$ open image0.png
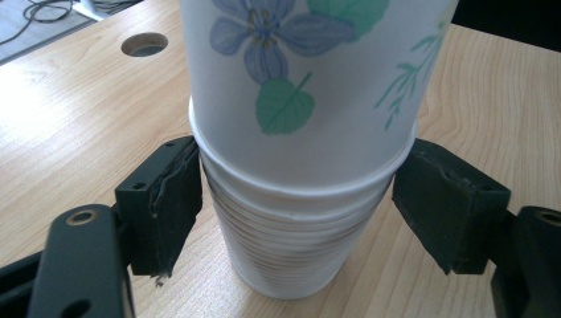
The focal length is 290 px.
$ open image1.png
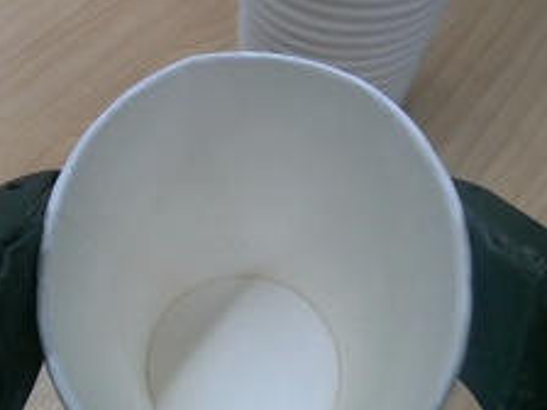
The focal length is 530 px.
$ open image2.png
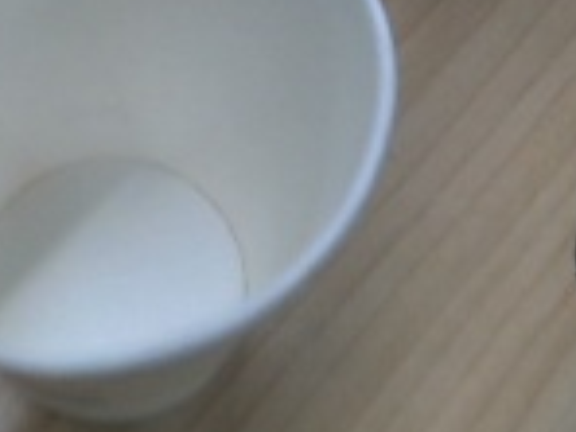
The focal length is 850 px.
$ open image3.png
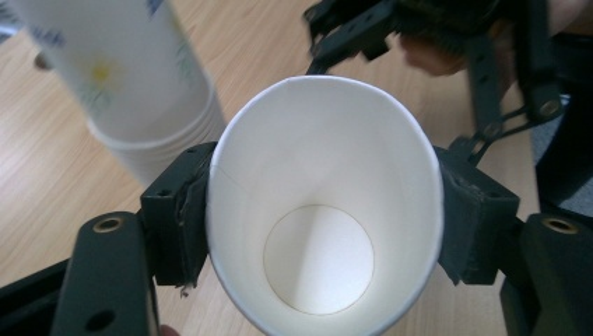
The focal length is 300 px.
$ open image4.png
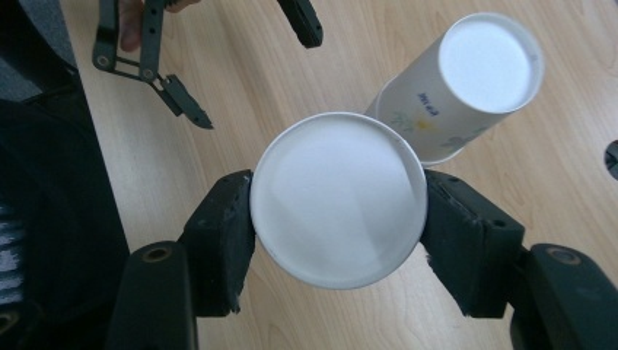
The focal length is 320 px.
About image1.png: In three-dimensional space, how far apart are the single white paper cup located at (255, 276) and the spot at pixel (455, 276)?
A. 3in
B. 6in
A
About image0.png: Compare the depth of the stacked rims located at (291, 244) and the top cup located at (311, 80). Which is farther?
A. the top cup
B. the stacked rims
B
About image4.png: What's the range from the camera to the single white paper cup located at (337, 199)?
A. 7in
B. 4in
B
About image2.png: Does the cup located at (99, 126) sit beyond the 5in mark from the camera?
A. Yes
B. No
A
